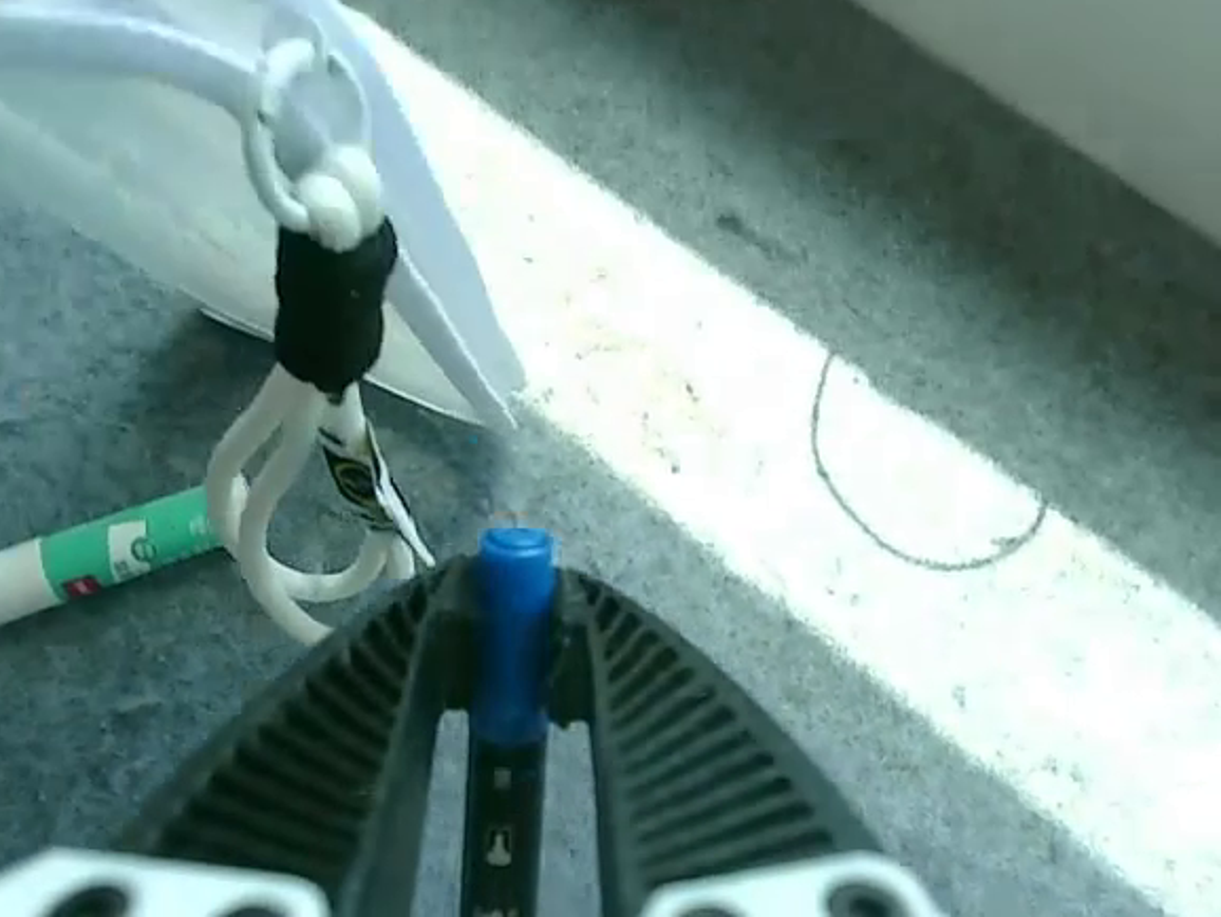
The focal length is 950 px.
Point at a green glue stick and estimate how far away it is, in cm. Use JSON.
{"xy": [41, 573], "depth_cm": 27.2}
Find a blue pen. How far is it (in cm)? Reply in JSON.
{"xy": [514, 567], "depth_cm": 12.0}
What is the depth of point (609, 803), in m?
0.088
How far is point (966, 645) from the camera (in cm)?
32.6
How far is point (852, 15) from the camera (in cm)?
41.8
